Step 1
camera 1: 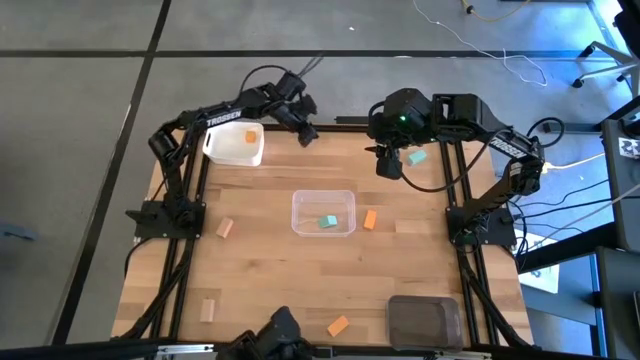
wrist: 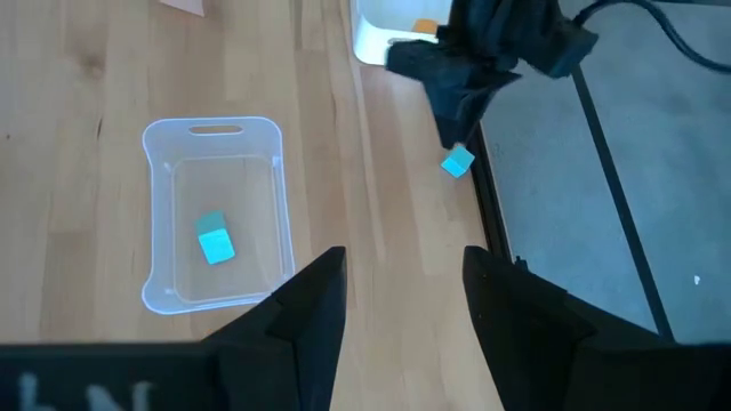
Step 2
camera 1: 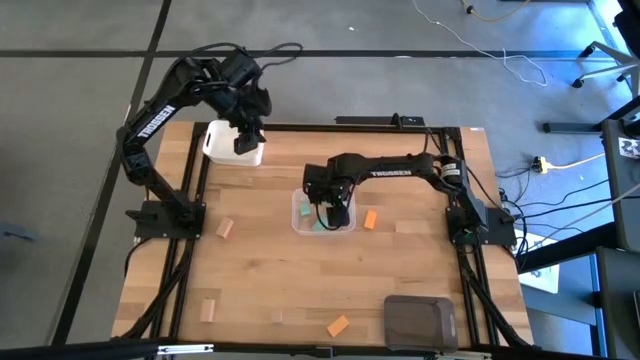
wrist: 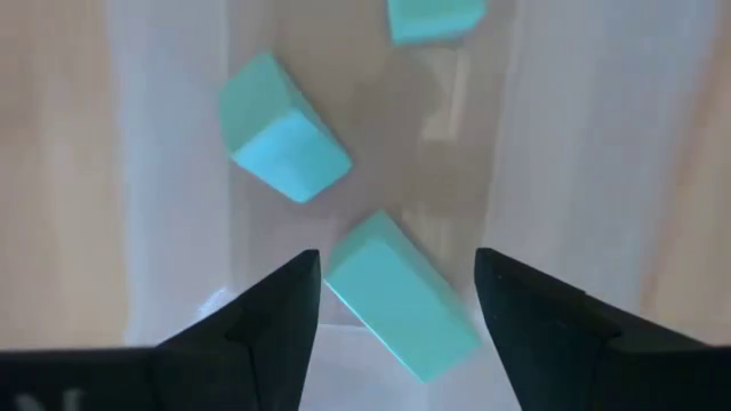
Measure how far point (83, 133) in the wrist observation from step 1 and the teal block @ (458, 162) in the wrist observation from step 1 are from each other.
Around 47.6cm.

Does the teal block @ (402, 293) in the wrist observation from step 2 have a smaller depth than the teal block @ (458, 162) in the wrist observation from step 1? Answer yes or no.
Yes.

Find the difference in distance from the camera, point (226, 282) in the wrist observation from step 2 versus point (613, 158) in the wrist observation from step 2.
Around 2.4cm.

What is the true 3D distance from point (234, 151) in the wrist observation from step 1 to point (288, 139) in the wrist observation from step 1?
Around 7.1cm.

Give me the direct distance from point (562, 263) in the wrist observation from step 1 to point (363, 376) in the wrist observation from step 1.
Around 134.6cm.

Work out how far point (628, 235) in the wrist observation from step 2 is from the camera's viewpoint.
Around 16.1cm.

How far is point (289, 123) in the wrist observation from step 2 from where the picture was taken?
Around 13.0cm.

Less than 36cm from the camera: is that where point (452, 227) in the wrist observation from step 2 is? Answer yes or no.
Yes.

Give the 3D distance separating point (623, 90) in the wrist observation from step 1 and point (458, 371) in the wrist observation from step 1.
Around 207.8cm.

